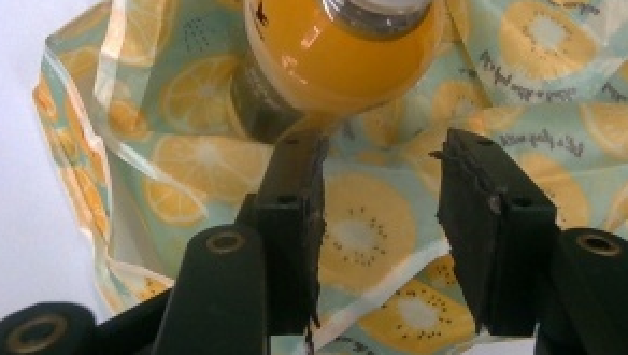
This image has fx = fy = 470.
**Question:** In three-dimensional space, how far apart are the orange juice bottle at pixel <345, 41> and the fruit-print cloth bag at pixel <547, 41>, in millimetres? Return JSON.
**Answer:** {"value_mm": 143}

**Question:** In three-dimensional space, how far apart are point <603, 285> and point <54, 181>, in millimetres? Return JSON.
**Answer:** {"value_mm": 228}

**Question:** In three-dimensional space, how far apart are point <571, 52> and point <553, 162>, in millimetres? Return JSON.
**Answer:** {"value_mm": 60}

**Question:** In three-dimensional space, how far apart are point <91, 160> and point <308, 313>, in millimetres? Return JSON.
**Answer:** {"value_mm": 154}

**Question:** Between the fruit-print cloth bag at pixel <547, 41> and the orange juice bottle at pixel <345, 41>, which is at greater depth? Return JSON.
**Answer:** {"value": "fruit-print cloth bag"}

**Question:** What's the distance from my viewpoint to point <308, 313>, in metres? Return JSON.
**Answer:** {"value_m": 0.081}

